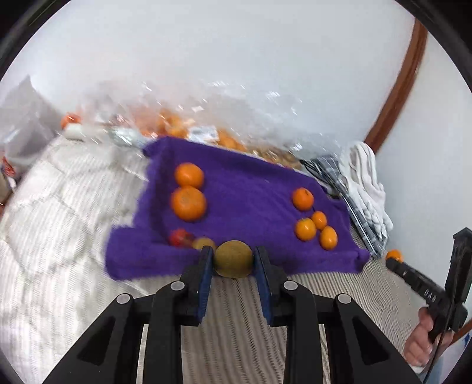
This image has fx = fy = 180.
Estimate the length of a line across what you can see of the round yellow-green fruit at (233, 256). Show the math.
Actual size ≈ 2.6 cm
Endpoints: (233, 240), (233, 278)
Apparent size = 278 − 240 = 38 px
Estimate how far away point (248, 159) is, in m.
0.326
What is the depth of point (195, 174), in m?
0.239
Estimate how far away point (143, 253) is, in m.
0.131
